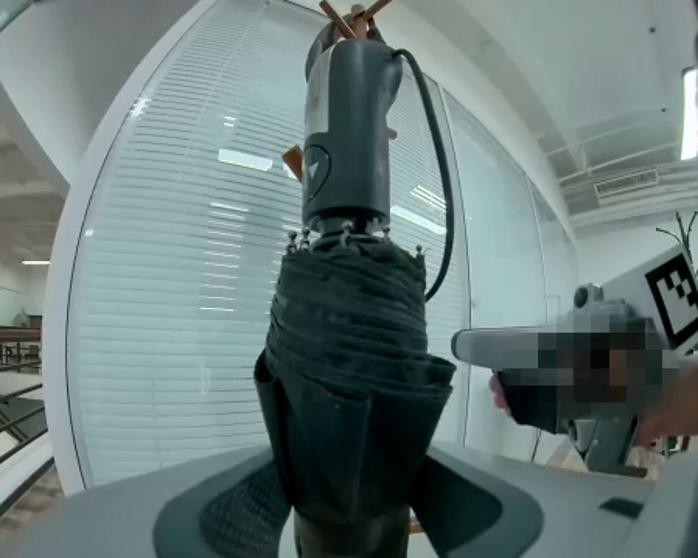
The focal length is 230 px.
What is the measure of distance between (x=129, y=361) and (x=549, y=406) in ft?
1.86

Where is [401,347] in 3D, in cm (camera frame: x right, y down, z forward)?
(1.8, 2.3, 7.6)

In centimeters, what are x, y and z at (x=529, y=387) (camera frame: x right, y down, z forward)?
(14.1, 7.8, 14.2)

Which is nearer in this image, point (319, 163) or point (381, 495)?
point (381, 495)

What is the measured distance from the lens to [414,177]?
764 mm

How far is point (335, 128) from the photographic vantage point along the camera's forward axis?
96 mm

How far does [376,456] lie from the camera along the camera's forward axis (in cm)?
6.7

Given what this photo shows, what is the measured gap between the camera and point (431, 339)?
2.149 feet

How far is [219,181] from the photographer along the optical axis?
0.45 meters

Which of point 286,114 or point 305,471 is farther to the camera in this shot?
point 286,114

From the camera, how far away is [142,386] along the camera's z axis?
29.9cm

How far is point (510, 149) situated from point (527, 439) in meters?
1.89

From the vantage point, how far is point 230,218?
448 mm

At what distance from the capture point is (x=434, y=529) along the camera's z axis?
59 mm

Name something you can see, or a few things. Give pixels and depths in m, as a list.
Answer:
- folded black umbrella (350,392): 0.066 m

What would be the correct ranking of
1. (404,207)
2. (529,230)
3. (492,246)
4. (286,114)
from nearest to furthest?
(286,114), (404,207), (492,246), (529,230)

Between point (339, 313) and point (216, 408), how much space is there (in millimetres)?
432

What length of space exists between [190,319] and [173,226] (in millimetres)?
181
